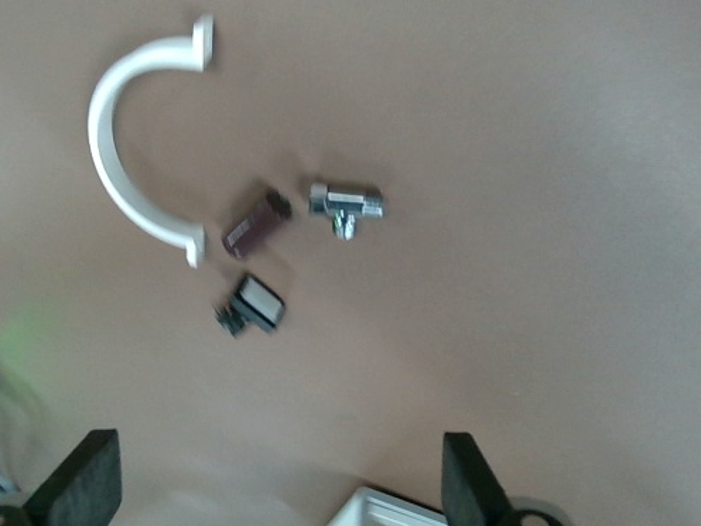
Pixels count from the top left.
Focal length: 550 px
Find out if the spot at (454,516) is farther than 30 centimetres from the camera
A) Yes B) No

B

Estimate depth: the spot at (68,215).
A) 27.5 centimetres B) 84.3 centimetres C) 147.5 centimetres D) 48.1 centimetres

D

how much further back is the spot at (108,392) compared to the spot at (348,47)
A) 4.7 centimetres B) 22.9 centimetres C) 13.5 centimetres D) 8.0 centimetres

B

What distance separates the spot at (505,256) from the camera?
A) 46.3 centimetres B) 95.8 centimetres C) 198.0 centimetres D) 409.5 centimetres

A

